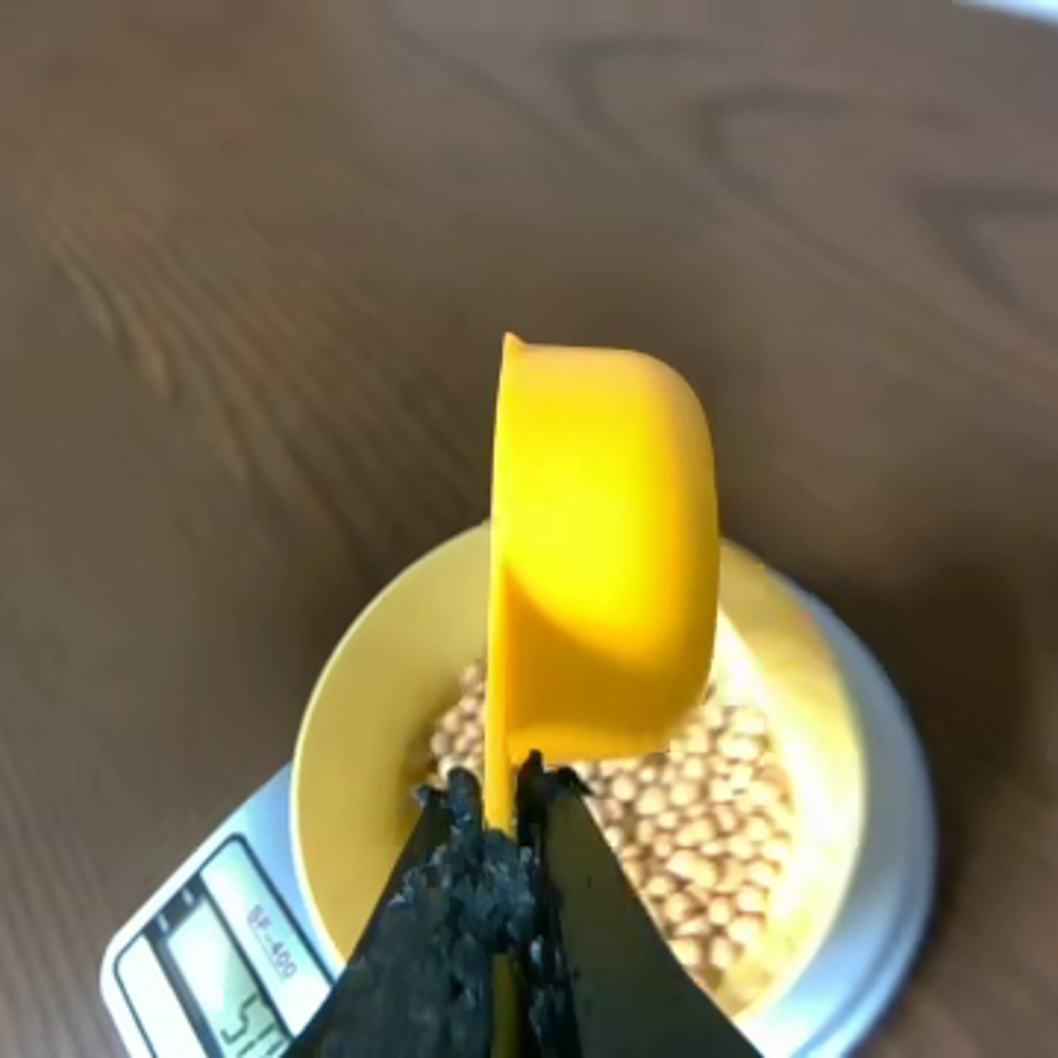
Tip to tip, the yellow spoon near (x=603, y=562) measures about 5cm.
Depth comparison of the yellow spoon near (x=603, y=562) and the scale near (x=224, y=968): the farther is the scale.
